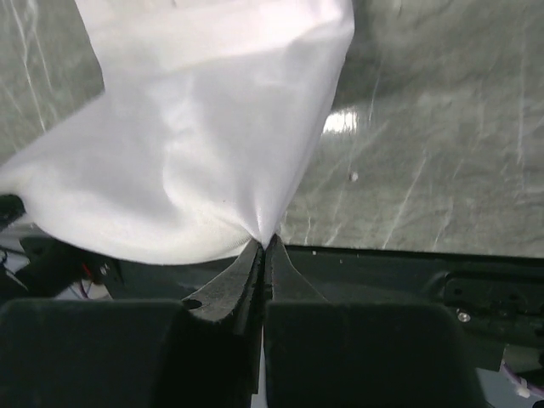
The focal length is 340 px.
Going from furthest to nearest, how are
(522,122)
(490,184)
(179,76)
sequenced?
(179,76) → (490,184) → (522,122)

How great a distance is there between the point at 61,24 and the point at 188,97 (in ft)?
0.55

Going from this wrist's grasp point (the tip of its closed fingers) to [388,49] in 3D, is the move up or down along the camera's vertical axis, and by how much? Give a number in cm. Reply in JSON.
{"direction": "up", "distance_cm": 12.3}

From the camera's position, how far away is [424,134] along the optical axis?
0.801 feet

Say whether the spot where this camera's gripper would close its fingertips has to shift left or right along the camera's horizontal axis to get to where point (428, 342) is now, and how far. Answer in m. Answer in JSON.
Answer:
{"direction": "right", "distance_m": 0.019}

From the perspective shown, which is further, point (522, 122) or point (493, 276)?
point (493, 276)

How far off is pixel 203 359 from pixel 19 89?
0.46 meters

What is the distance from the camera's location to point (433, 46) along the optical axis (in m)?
0.22

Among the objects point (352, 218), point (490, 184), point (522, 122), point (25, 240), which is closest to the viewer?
point (522, 122)

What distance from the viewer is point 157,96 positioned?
27.5 cm

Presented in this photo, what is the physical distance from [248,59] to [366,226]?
17.0cm

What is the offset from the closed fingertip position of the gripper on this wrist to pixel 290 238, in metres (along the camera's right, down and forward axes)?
(0.017, 0.018, 0.187)

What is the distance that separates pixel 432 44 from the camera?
0.710 feet

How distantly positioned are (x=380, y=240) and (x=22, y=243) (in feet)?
1.82

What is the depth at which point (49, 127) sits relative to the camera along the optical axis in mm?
389

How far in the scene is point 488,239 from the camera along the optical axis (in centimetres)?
26.3

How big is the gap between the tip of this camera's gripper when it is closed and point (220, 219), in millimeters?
24

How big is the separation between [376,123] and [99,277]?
1.473 feet

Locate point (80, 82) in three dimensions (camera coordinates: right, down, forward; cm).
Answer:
(-20.3, -12.3, 33.9)

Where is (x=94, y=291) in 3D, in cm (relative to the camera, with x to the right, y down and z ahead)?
(-28.9, 14.1, 52.1)

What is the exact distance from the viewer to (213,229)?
156 millimetres

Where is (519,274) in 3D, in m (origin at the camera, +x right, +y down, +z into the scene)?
(0.195, 0.059, 0.267)

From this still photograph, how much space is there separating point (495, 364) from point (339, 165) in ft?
0.80

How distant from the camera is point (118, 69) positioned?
0.29 m

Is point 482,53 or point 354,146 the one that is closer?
point 482,53

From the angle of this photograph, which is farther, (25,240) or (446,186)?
(25,240)

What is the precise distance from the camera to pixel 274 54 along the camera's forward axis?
236mm
